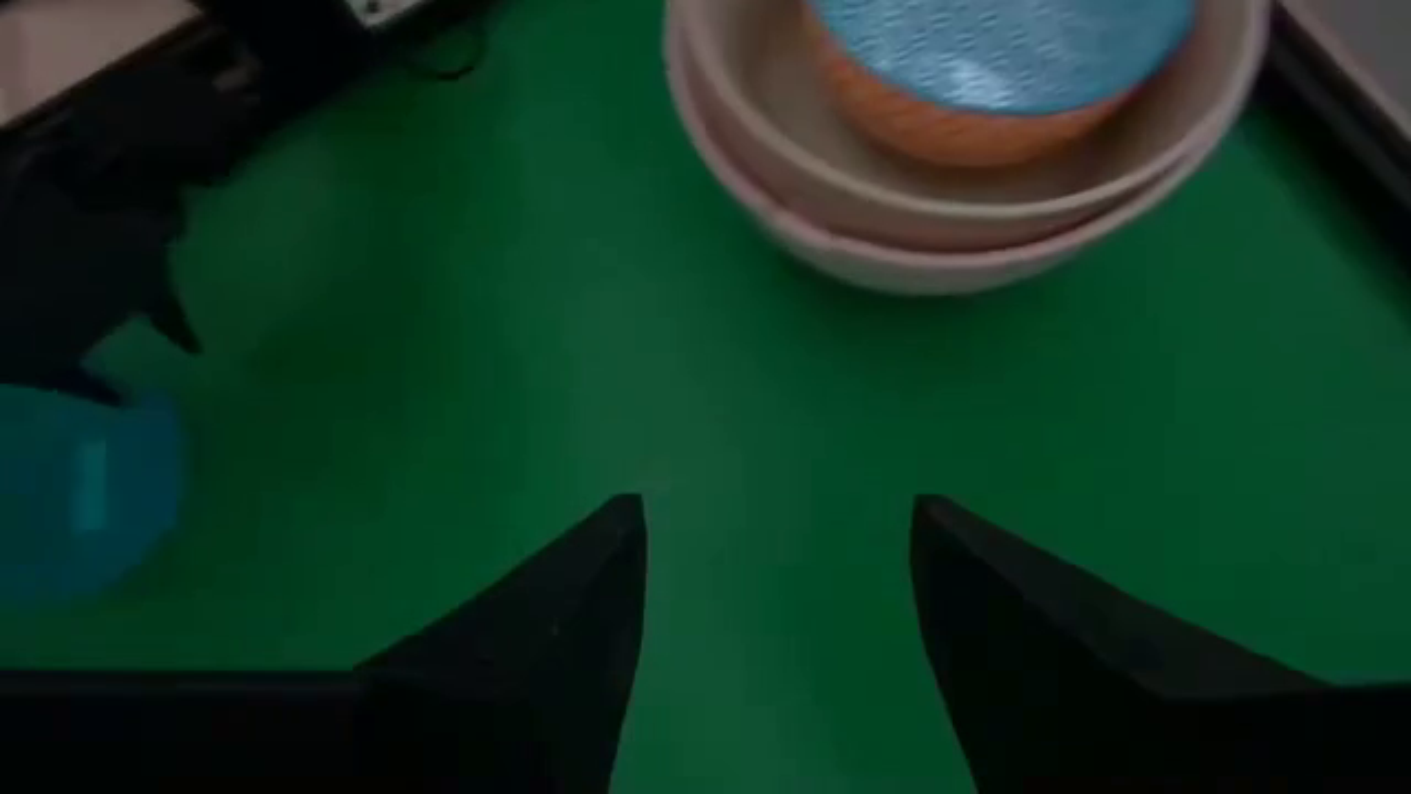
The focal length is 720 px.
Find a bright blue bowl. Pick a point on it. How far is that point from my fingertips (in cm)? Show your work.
Where the fingertips would meet: at (778, 523), depth: about 10.9 cm
Bright blue bowl: at (982, 56), depth: about 21.2 cm
Forward = object depth - fingertip depth = 21.2 - 10.9 = 10.3 cm
Right of the fingertips: about 7.1 cm
Down from the fingertips: about -12.1 cm
Distance = sqrt(forward^2 + right^2 + down^2) = sqrt(10.3^2 + 7.1^2 + (-12.1)^2) = 17.4 cm
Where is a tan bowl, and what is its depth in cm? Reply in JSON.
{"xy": [889, 199], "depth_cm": 20.0}
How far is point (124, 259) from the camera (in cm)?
22.1
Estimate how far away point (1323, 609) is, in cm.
25.5
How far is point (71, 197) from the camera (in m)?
0.240
